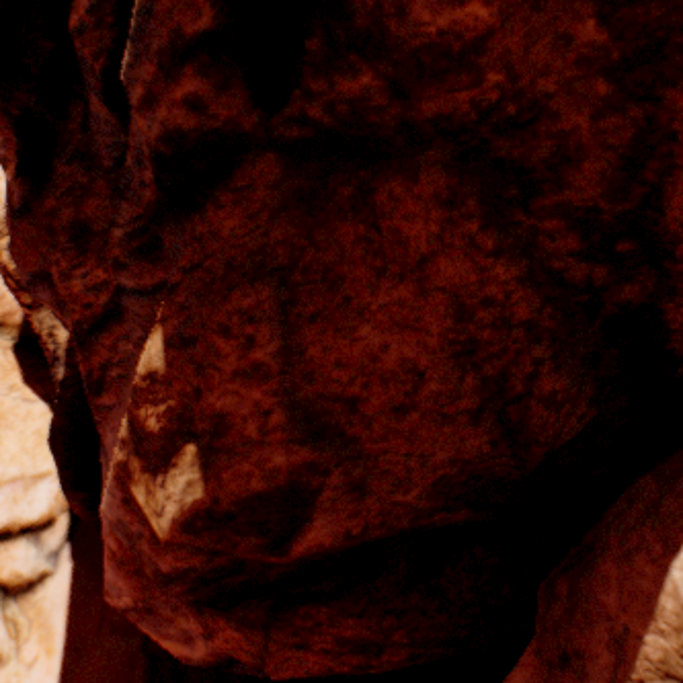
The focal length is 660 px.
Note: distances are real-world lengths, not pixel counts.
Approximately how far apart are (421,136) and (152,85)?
1.34 m

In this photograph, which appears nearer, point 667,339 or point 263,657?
point 667,339

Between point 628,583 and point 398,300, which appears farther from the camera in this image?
point 398,300

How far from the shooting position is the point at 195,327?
3.72 m

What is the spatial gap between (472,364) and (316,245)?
43.8 inches

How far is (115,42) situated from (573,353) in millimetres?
3734

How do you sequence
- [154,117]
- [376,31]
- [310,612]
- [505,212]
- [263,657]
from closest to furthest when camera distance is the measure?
[376,31] → [154,117] → [505,212] → [310,612] → [263,657]

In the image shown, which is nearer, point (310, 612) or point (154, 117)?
point (154, 117)

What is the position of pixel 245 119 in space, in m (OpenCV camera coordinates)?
(-0.47, -1.11, 3.20)

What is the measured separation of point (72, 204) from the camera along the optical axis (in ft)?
23.3

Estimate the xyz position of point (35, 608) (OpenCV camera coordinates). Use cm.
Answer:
(-443, 381, 1084)

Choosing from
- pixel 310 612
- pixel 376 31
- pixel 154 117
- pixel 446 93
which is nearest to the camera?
pixel 376 31

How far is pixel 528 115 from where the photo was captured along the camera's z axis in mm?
3219

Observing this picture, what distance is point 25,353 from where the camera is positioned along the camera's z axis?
1390 cm

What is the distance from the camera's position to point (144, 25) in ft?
9.86

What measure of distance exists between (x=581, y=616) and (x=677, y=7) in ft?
9.42

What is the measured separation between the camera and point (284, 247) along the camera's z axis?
136 inches

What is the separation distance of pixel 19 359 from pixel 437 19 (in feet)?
42.6

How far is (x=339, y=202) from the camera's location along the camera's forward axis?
3425 millimetres

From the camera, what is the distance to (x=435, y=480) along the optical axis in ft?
13.0

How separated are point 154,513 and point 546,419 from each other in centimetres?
233

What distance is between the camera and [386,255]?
3.52m

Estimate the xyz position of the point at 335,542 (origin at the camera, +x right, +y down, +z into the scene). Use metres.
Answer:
(-0.01, 1.14, 4.07)
